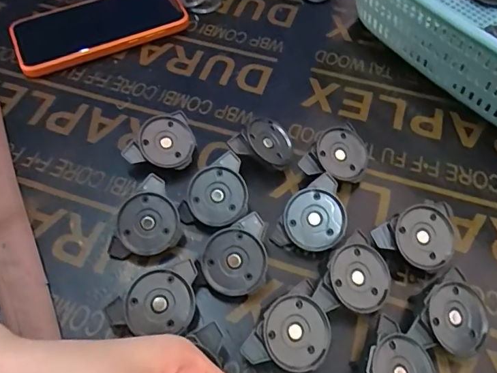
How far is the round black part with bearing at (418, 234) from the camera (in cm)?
31.7
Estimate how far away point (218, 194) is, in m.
0.33
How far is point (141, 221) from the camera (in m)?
0.31
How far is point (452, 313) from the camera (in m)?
0.27
